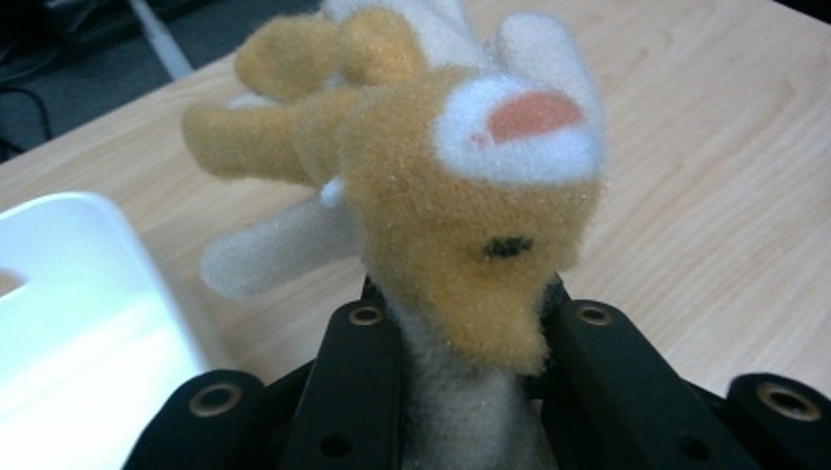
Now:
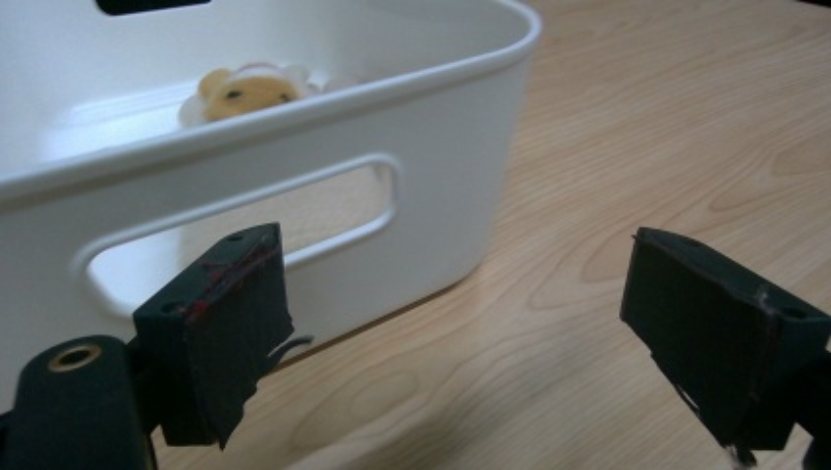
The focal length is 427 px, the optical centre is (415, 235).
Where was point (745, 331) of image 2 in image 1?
on the gripper
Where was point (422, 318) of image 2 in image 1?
out of view
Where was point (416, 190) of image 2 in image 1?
out of view
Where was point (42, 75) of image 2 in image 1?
out of view
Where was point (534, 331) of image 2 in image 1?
out of view
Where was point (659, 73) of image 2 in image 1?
[613, 232]
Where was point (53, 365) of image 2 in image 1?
on the gripper
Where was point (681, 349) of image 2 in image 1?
on the gripper
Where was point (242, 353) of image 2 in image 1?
on the gripper
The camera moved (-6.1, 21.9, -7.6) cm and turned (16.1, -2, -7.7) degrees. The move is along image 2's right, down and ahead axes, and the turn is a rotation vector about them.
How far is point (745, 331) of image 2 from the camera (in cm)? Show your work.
Same point in image 1: it moves with the camera, so can't triangulate
Estimated depth ≈ 6.5 cm
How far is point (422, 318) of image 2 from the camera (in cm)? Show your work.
Same point in image 1: out of view, so can't triangulate
Estimated depth ≈ 16.2 cm
